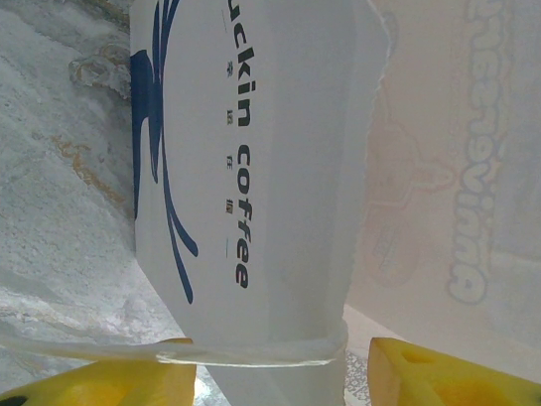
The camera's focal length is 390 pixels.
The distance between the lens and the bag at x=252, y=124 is 5.1 inches.
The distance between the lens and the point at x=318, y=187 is 3.9 inches.
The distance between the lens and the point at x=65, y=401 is 2.5 inches.
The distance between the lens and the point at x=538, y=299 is 6.3 inches.
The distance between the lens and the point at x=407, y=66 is 9.4 inches.
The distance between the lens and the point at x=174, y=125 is 8.3 inches.
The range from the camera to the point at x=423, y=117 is 8.9 inches.
